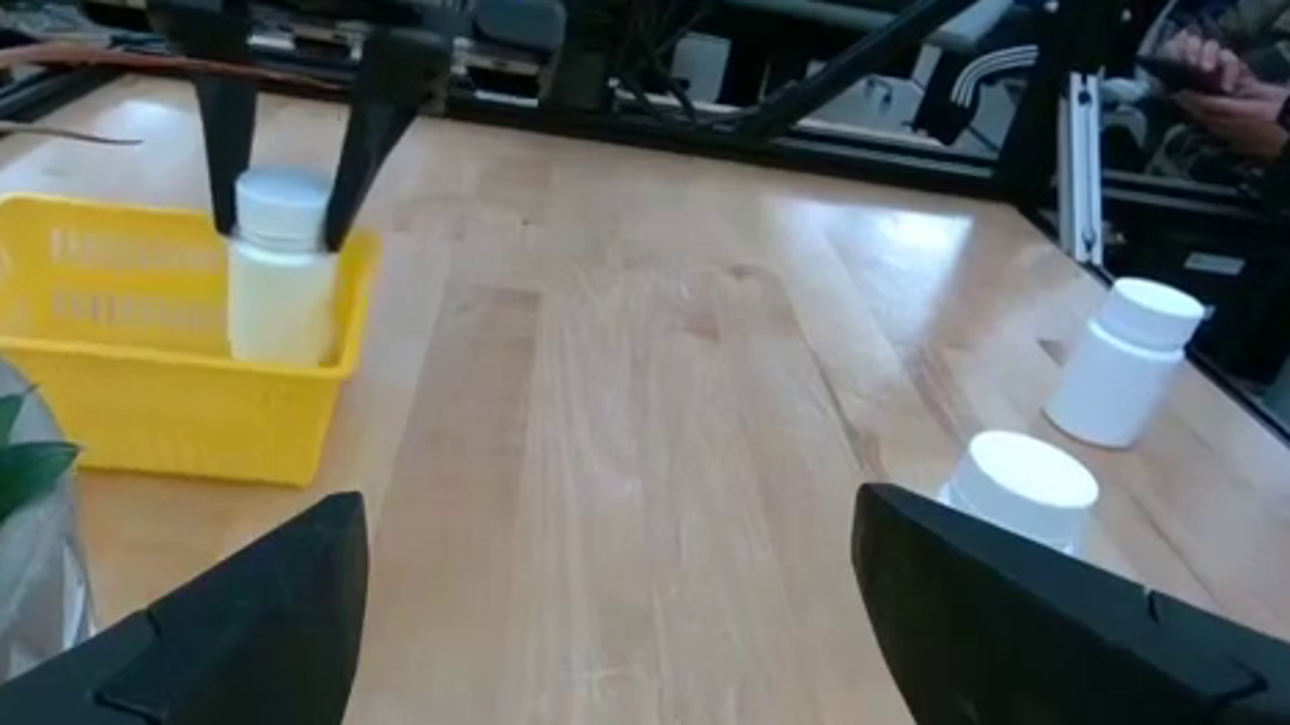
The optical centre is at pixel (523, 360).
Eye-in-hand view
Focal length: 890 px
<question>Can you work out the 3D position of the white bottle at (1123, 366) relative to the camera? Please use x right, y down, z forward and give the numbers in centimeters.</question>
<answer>(26.6, 0.3, 39.0)</answer>
